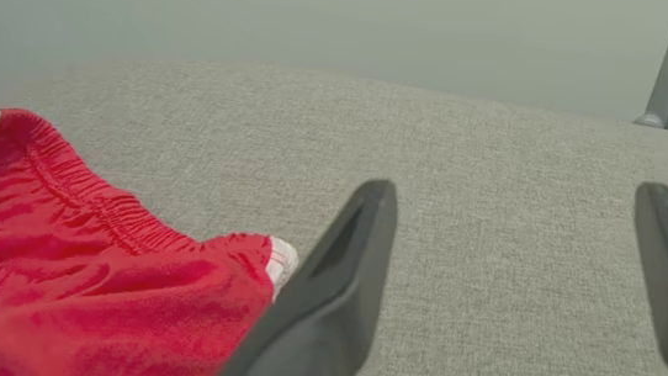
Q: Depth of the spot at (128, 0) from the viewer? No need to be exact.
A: Roughly 77 cm
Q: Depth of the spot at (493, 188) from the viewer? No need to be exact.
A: Roughly 31 cm
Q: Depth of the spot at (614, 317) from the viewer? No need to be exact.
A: Roughly 24 cm
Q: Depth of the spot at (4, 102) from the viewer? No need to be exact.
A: Roughly 40 cm
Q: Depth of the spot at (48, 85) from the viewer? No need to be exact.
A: Roughly 42 cm
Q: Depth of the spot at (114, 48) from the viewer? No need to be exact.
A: Roughly 82 cm
